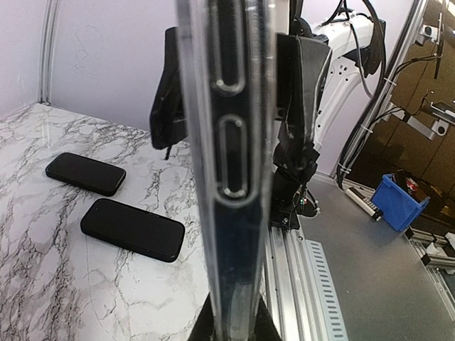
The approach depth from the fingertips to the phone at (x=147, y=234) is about 0.195 m.
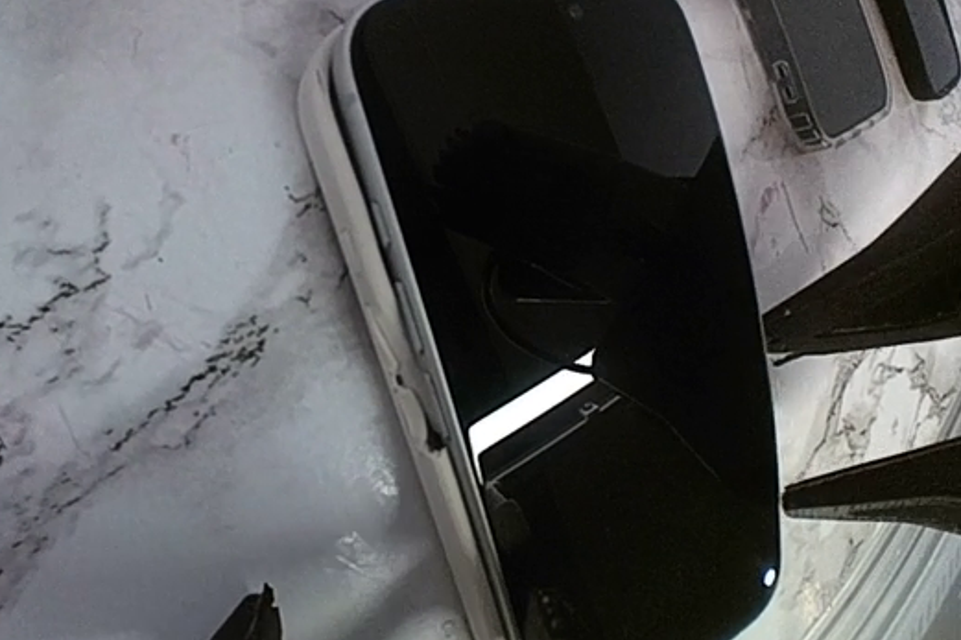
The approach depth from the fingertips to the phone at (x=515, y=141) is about 0.031 m.
